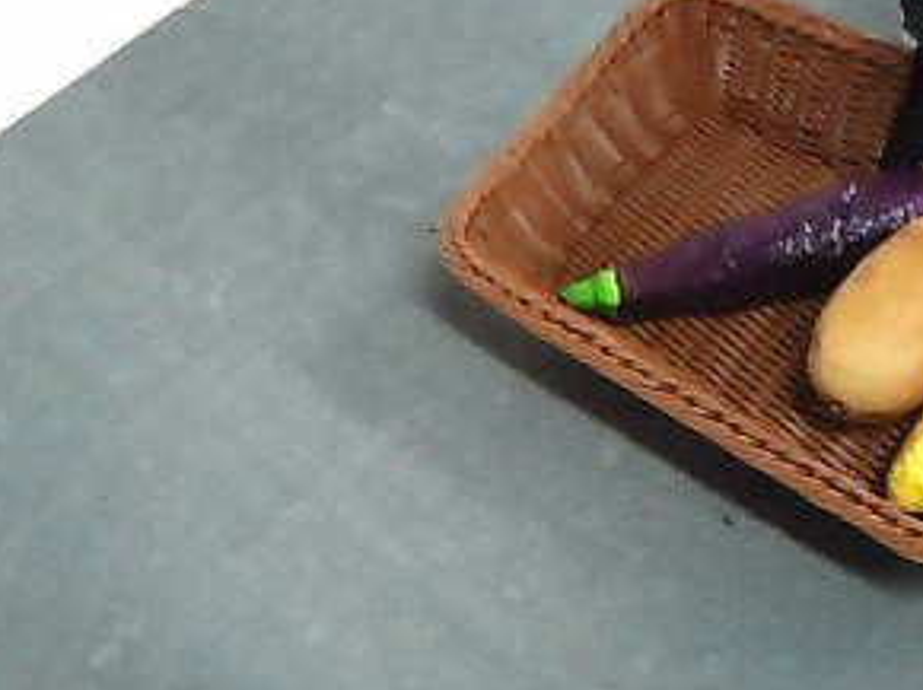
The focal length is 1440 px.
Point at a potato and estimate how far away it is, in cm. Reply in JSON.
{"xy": [908, 313], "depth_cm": 57.6}
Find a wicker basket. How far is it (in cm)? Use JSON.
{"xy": [724, 103], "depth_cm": 73.0}
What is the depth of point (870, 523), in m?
0.537
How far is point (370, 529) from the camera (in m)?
0.654
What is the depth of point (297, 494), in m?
0.676
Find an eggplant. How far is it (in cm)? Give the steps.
Location: (787, 249)
Edges: (750, 218), (776, 297)
Size in pixels = sqrt((776 - 750)**2 + (297 - 218)**2) = 83 px
Real size ~ 3.6 cm
Distance from the camera = focal length * real size / size in pixels = 1440 * 3.6 / 83 = 62.5 cm
